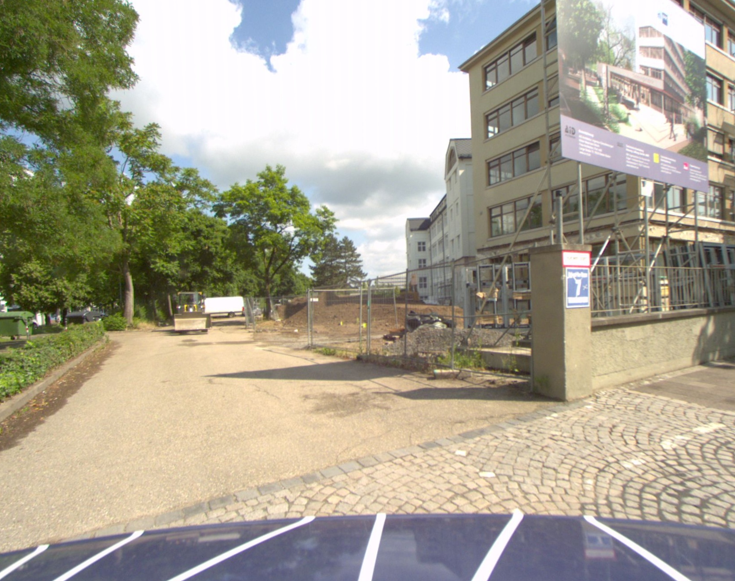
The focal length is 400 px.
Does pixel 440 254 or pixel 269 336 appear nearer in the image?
pixel 269 336

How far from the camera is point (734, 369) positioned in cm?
681

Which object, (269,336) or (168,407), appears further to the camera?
(269,336)

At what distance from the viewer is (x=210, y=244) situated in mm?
38045

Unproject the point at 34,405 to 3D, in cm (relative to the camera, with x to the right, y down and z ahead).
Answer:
(-523, 182, 646)

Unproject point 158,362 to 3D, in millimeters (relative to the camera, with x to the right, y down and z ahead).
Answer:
(-5932, 2072, 11633)

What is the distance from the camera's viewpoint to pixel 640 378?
579 cm

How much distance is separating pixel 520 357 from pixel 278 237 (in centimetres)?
2346

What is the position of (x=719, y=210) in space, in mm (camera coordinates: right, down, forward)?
(25661, -5815, 28955)

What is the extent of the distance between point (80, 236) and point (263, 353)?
6.59m

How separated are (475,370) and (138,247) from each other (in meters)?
28.9

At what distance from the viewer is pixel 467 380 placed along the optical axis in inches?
259

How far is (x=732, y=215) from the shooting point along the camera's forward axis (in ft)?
94.0

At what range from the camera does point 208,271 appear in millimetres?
38775

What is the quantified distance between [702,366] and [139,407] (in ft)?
30.5

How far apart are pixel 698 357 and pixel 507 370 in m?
3.29

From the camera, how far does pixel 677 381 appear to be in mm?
6061

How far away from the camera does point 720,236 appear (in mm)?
27668

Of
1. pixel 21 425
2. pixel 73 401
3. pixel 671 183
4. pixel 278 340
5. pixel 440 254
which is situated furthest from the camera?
pixel 440 254

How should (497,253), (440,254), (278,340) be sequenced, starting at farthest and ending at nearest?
(440,254)
(497,253)
(278,340)

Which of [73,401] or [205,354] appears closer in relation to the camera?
[73,401]

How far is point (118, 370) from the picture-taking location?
10278mm

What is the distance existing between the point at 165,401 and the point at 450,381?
4663 mm
